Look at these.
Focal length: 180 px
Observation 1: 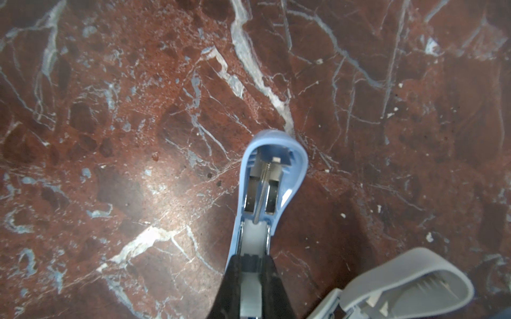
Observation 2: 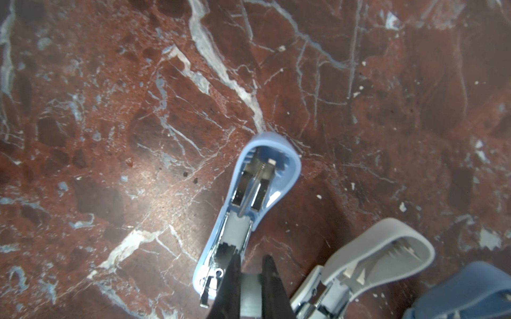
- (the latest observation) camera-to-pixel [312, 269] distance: 13.1 cm
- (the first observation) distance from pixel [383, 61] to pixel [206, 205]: 15.0 cm
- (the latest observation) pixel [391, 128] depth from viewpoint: 12.9 cm
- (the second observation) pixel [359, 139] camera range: 12.8 cm
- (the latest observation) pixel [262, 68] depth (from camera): 12.0 cm
